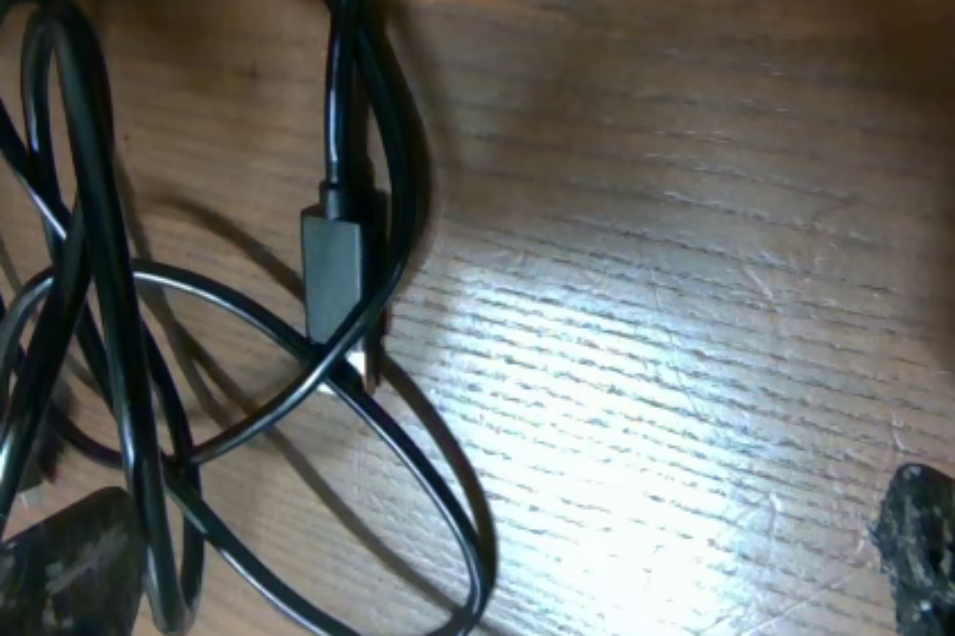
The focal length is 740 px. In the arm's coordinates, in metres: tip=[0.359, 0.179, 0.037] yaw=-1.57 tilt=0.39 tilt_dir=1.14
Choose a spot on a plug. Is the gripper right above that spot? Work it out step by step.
Plug: pixel (340, 238)
Spot straight below the gripper: (578, 418)
Gap right in the picture ≈ -0.043 m
Gap up in the picture ≈ 0.032 m
Picture right, in the arm's axes = (cos(yaw), sin(yaw)) = (cos(-1.57), sin(-1.57)) = (0.001, -1.000)
Picture up, in the arm's axes = (-sin(yaw), cos(yaw)) = (1.000, 0.001)
Move = gap right × picture right + gap up × picture up = -0.043 × (0.001, -1.000) + 0.032 × (1.000, 0.001) = (0.032, 0.043) m
New position = tip + move = (0.359, 0.179) + (0.032, 0.043) = (0.391, 0.222) m
Distance to move = √(0.032² + 0.043²) = 0.054 m
Lined up (within 0.02 m)? 0.054 ≥ 0.02, so no
